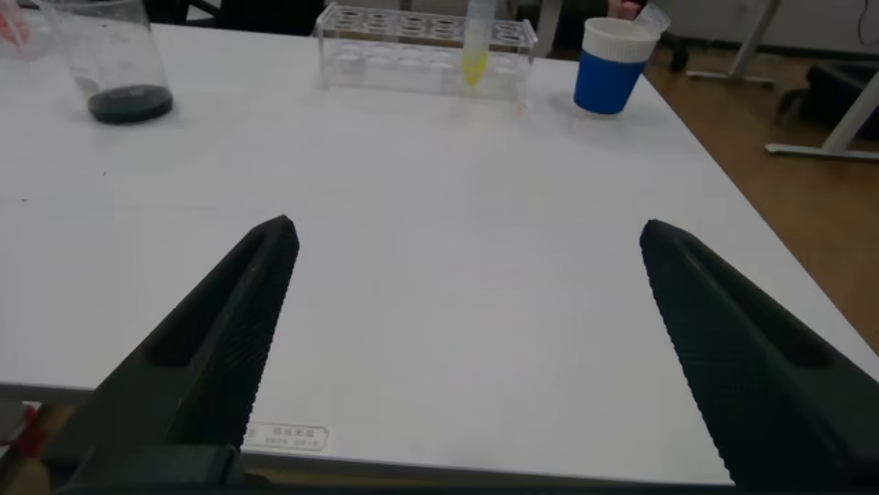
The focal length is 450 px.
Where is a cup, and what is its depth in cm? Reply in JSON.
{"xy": [618, 40], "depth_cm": 44.5}
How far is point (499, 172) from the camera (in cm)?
41.0
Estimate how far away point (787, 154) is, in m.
2.065
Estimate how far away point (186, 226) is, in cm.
32.7
